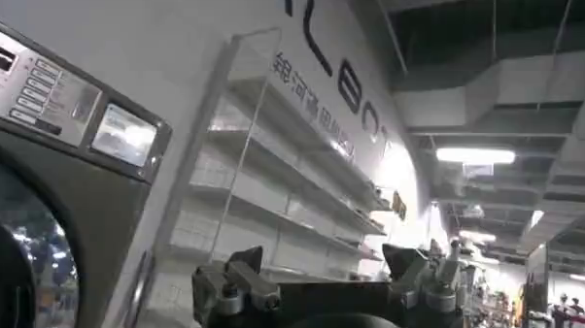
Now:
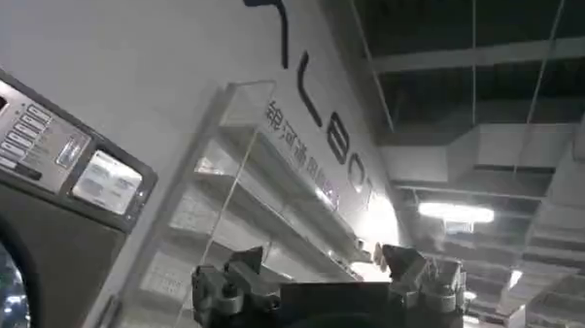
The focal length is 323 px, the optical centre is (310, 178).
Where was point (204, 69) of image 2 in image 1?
[206, 22]
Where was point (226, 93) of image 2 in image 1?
[232, 46]
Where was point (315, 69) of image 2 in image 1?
[320, 14]
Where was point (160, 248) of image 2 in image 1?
[184, 205]
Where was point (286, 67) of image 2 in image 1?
[290, 14]
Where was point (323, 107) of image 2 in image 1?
[332, 55]
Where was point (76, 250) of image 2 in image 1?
[105, 201]
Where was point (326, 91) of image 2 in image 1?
[334, 37]
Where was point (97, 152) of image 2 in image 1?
[110, 106]
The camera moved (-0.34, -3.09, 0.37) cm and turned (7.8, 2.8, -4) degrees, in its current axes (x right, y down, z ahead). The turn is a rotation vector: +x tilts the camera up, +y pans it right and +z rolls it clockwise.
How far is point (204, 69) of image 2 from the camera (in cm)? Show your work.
Same point in image 1: (206, 22)
Lens distortion: small
With the camera's turn undone = (206, 22) rotated by (-7.8, -2.8, 4) degrees = (204, 64)
Shift in y = 64 - 69 = -5 px, too small to triangulate
Estimated depth ≈ 177.6 cm
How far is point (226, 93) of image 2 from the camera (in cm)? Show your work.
Same point in image 1: (232, 46)
Lens distortion: small
With the camera's turn undone = (232, 46) rotated by (-7.8, -2.8, 4) degrees = (227, 88)
Shift in y = 88 - 93 = -5 px, too small to triangulate
Estimated depth ≈ 189.3 cm
